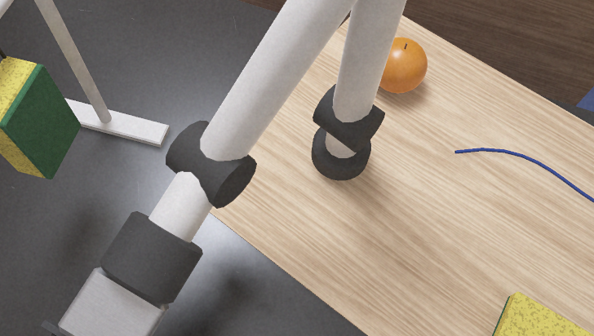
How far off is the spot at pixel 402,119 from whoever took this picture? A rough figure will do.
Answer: approximately 0.70 m
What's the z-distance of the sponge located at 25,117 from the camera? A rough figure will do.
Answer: approximately 0.45 m
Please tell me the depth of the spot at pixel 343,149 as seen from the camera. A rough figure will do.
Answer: approximately 0.61 m
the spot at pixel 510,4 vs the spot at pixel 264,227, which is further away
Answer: the spot at pixel 510,4
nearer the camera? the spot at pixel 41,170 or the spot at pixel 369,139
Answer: the spot at pixel 41,170
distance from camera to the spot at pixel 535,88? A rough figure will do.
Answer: approximately 1.08 m
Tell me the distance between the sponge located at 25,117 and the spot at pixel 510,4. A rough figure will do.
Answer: approximately 0.83 m
